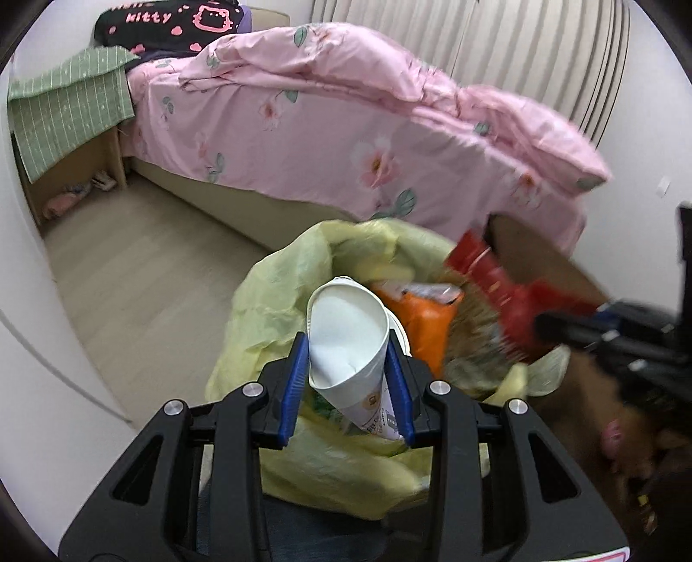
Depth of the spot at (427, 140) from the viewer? 17.4 inches.
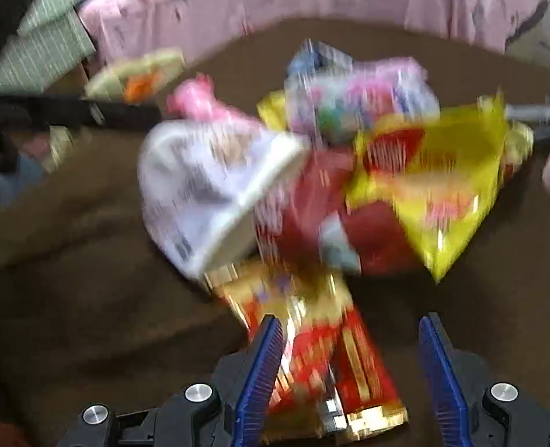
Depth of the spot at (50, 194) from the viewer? 11.1 inches.
